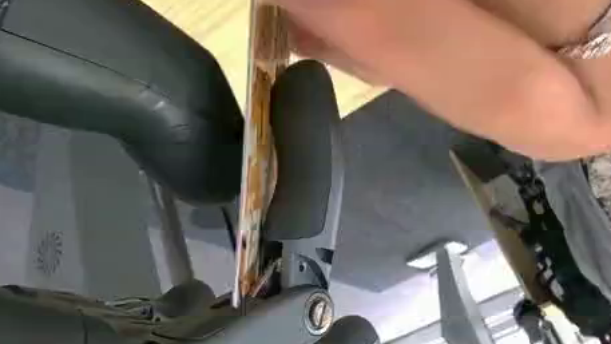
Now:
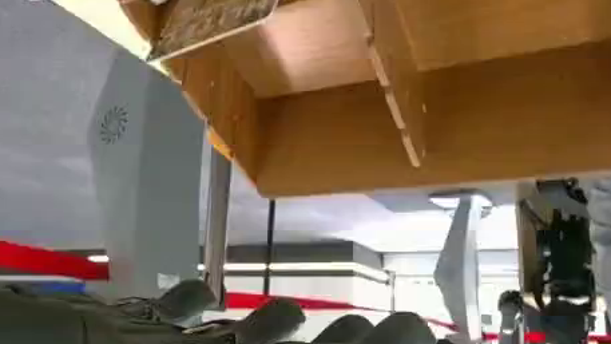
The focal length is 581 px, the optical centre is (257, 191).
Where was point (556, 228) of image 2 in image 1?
[536, 222]
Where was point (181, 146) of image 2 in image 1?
[129, 252]
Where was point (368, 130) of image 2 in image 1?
out of view
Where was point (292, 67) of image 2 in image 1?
out of view
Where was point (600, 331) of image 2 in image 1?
out of view
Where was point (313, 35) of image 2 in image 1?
out of view
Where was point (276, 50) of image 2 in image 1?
out of view
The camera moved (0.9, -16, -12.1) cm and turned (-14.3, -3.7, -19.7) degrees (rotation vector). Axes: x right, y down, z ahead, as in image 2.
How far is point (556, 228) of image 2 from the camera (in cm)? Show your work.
Match in image 1: (536, 222)
Lens distortion: small
Without the rotation = (536, 222) rotated by (14.3, 3.7, 19.7) degrees = (579, 180)
Parallax in y = 180 − 228 = -48 px
Pixels from centre = 180 − 191 = -11 px
Depth = (focal length × move down − pixels from centre × move ahead) / parallax = (581 × (-16) − (-11) × (-12.1)) / (-48) = (-9296 − 133.1) / (-48) = -9429.1 / (-48) = 196.4 cm
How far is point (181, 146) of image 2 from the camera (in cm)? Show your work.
Match in image 1: (129, 252)
Lens distortion: small
Without the rotation = (129, 252) rotated by (14.3, 3.7, 19.7) degrees = (178, 68)
Parallax in y = 68 − 146 = -78 px
Pixels from centre = 68 − 191 = -123 px
Depth = (focal length × move down − pixels from centre × move ahead) / parallax = (581 × (-16) − (-123) × (-12.1)) / (-78) = (-9296 − 1488.3) / (-78) = -10784.3 / (-78) = 138.3 cm
